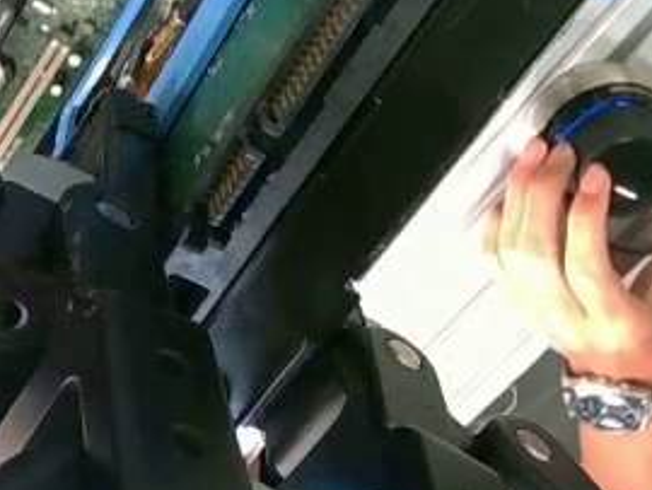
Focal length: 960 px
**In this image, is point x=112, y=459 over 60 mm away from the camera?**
yes

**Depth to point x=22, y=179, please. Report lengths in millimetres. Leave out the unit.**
118

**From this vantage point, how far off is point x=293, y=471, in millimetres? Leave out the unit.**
125

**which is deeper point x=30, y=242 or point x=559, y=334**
point x=559, y=334

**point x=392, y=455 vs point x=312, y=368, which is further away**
point x=312, y=368

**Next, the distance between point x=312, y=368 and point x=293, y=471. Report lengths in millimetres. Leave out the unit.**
15

